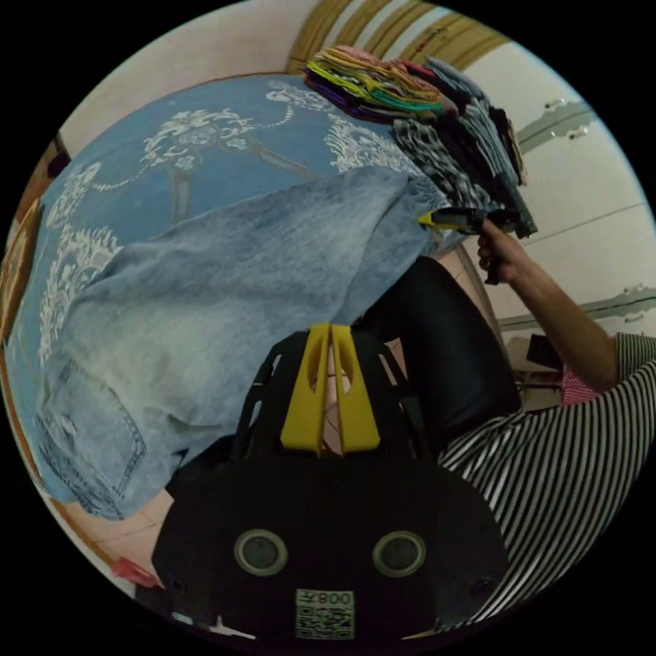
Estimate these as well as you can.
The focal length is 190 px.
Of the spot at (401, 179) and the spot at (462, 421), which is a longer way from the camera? Probably the spot at (401, 179).
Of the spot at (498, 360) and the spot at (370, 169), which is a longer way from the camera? Probably the spot at (370, 169).
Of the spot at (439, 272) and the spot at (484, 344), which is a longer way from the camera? Probably the spot at (439, 272).
